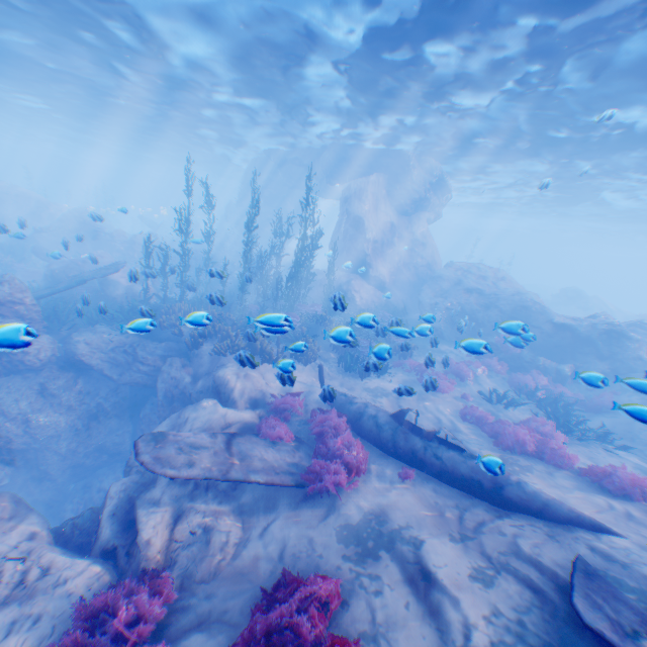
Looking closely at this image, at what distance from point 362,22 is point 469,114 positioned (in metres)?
8.27

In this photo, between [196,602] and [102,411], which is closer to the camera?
[196,602]

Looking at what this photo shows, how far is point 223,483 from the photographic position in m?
7.90

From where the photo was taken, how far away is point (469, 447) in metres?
9.88

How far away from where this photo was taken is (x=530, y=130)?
17188 millimetres

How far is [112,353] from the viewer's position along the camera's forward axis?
13.2 m

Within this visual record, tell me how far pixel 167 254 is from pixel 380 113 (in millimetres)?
14158

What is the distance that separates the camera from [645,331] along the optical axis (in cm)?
1802

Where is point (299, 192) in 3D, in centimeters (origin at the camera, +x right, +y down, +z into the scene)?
(-266, -1466, 3622)

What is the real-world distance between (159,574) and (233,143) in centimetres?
3383

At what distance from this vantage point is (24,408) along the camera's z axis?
11711 mm

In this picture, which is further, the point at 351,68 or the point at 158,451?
the point at 351,68

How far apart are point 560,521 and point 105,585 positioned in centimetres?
825

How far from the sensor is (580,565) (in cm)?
482

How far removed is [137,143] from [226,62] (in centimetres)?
3094

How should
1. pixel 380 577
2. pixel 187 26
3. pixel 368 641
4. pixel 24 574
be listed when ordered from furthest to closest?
pixel 187 26
pixel 24 574
pixel 380 577
pixel 368 641

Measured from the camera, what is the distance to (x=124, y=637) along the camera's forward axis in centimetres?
446

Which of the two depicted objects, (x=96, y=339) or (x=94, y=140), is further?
(x=94, y=140)

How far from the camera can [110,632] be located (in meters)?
4.42

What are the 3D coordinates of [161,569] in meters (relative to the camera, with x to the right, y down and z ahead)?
(-2.74, 4.16, 5.47)

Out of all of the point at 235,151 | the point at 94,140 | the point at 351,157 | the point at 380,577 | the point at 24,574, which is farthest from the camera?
the point at 94,140

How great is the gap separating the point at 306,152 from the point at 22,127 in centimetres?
4134

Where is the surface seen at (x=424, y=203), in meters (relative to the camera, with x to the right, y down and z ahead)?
(7.92, -9.44, 25.48)
